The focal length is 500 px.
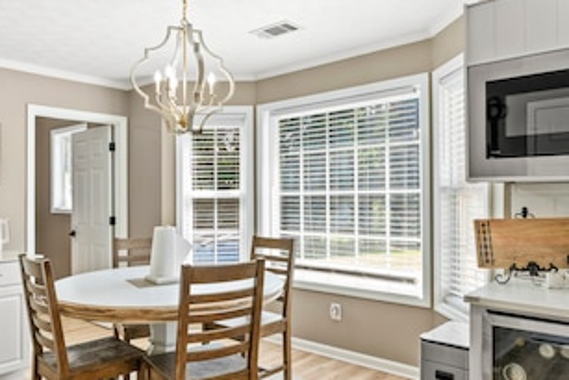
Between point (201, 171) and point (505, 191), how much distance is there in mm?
2848

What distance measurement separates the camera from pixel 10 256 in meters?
3.53

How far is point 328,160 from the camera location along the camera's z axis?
4181mm

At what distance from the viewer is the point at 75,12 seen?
3.10 meters

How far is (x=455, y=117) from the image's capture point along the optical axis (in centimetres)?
333

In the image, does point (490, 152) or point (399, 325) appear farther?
point (399, 325)

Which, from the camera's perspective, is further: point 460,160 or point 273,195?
point 273,195

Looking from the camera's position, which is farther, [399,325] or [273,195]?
[273,195]

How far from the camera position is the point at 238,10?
10.2 feet

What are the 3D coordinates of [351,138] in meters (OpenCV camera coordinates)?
(0.53, -0.41, 4.05)

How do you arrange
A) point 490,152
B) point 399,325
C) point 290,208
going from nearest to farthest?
point 490,152, point 399,325, point 290,208

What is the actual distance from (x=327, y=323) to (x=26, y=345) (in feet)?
7.46

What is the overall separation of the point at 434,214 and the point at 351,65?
4.50ft

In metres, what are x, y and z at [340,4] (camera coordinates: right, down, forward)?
(0.33, -1.12, 3.08)

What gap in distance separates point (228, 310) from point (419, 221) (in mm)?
1837

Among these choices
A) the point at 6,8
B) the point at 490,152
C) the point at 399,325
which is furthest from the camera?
the point at 399,325

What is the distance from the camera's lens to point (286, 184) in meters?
4.49

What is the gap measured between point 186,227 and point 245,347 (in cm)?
249

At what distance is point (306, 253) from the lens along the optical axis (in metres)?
4.34

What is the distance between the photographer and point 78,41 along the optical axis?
12.0ft

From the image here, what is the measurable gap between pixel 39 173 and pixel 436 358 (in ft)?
17.2

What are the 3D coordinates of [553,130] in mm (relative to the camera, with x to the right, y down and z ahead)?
(1109, -243, 2111)

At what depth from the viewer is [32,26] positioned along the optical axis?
3.34 m
